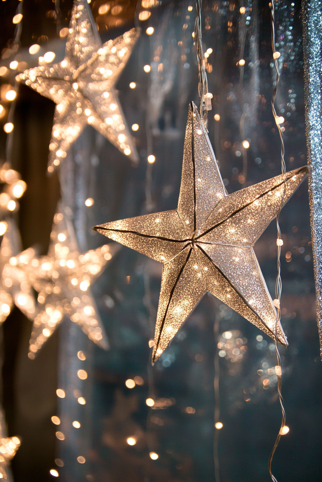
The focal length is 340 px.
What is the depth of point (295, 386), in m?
0.639
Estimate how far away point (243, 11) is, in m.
0.621
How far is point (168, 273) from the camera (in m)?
0.492
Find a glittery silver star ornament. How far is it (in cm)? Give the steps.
Pixel: (208, 239)
Edges: (158, 357), (195, 106)
Apparent size = sqrt((195 - 158)**2 + (357 - 106)**2) = 254 px
Actual size ~ 34.0 cm
Distance = focal length * actual size / apparent size = 340 * 34.0 / 254 = 45.5 cm
